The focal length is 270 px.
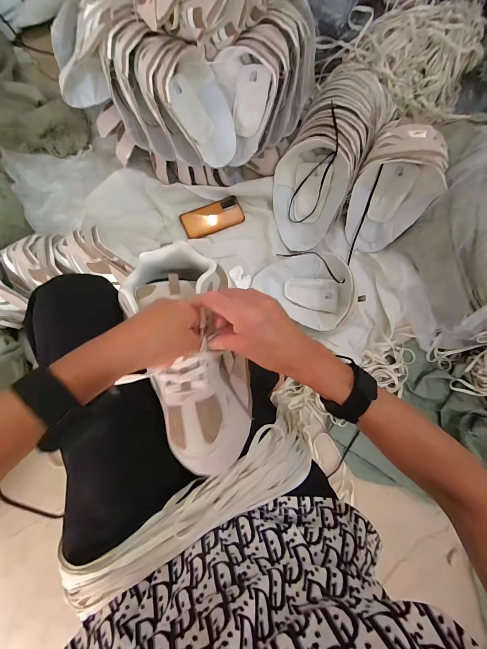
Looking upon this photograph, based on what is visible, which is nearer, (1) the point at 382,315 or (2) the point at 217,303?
(2) the point at 217,303

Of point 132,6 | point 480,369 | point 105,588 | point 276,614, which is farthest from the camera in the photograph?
point 480,369

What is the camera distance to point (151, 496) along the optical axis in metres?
0.322

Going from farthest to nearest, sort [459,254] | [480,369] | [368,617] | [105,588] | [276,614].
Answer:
[480,369] → [459,254] → [105,588] → [276,614] → [368,617]

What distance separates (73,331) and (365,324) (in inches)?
26.80

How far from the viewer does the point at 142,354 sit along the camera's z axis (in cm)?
22.2

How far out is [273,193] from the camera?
2.376ft

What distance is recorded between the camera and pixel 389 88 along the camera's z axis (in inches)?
27.42

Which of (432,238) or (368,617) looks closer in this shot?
(368,617)

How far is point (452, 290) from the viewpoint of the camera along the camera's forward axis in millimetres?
669

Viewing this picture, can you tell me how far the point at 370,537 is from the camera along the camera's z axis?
1.016 feet

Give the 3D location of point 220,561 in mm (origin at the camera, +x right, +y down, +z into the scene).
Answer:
(-23, 234, 269)

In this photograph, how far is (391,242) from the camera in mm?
724

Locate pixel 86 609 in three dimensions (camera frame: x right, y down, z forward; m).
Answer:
(-0.164, 0.298, 0.284)

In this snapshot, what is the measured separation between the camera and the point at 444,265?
655 mm

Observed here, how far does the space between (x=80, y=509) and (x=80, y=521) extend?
0.042 feet

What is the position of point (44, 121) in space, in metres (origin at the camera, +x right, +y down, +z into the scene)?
(-0.498, -0.510, 0.682)

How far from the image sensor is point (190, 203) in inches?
28.41

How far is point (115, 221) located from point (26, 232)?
18.9 centimetres

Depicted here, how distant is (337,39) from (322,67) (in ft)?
0.205

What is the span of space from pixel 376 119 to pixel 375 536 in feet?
2.714

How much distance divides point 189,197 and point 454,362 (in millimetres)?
830

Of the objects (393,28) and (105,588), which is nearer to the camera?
(105,588)
